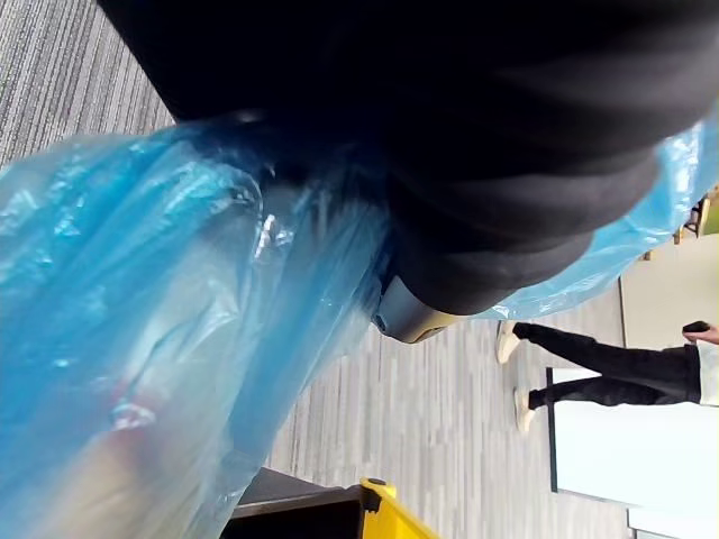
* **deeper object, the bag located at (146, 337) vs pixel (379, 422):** pixel (379, 422)
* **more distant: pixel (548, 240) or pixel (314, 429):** pixel (314, 429)
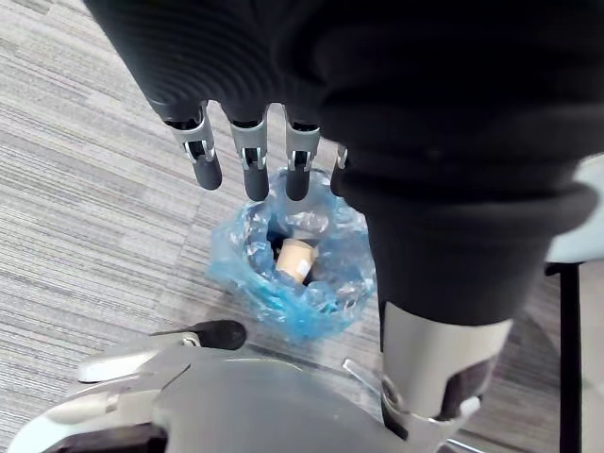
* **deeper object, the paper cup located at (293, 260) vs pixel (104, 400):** paper cup located at (293, 260)
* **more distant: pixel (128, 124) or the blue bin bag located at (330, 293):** pixel (128, 124)
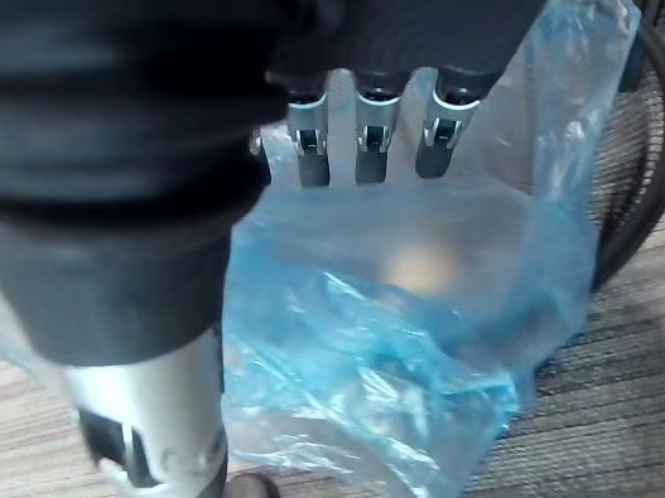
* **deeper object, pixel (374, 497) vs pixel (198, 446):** pixel (374, 497)
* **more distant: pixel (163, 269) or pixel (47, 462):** pixel (47, 462)
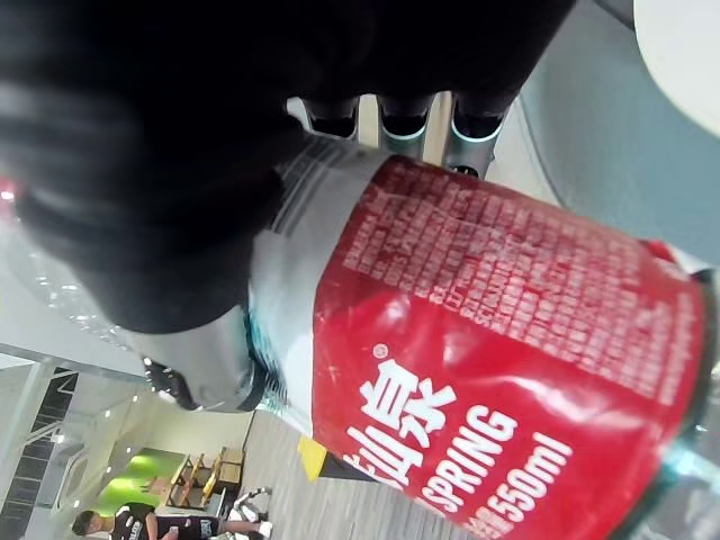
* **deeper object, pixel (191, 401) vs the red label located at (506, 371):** pixel (191, 401)
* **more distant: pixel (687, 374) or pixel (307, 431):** pixel (307, 431)
